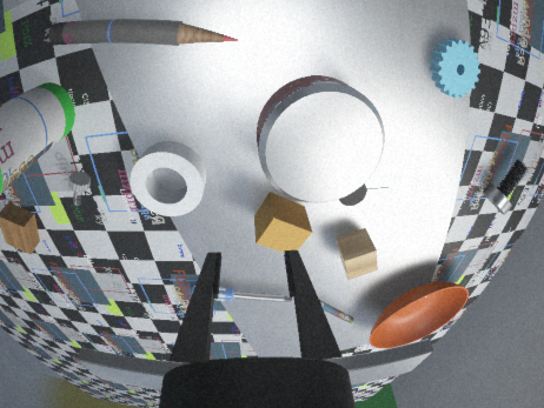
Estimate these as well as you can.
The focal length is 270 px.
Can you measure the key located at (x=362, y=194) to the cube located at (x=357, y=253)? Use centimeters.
5.3 cm

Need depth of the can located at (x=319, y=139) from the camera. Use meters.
Roughly 0.161 m from the viewpoint.

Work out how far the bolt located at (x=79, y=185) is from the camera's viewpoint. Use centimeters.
I'd say 18.1 cm.

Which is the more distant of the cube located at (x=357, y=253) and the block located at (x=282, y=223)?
I'd go with the cube.

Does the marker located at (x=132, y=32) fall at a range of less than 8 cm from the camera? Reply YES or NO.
NO

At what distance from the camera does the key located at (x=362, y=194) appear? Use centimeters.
Looks like 22.9 cm.

